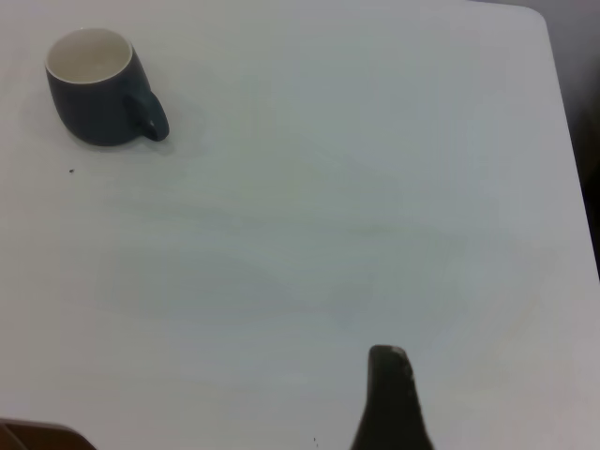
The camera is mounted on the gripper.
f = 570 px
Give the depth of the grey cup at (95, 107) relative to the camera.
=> The depth is 541 mm.
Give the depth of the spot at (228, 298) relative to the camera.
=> The depth is 514 mm.
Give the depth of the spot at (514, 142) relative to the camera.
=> The depth is 618 mm.
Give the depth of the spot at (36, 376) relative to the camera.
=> The depth is 473 mm.
